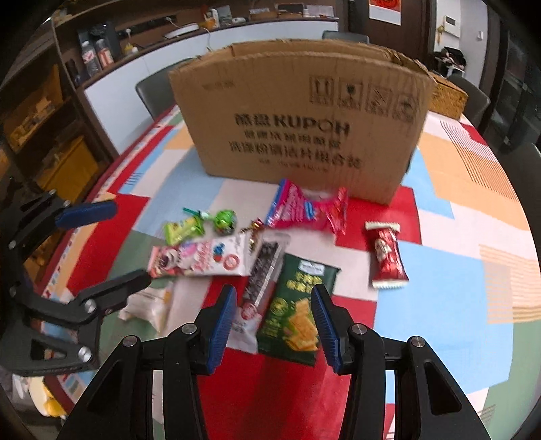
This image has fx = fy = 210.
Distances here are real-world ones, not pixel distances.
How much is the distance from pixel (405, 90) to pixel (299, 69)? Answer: Approx. 7.6 centimeters.
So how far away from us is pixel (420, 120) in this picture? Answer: Approx. 11.0 centimeters.
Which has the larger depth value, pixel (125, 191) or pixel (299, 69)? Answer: Pixel (125, 191).
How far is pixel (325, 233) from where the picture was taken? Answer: Approx. 19.8 centimeters.
